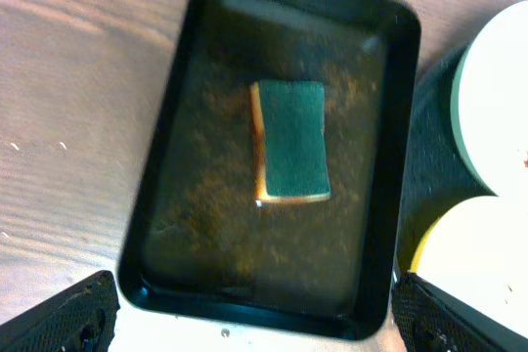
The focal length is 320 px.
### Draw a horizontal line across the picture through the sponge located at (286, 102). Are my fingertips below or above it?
below

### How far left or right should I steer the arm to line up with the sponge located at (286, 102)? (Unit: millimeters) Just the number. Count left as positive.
-24

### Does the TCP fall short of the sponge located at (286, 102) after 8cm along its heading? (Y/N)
Y

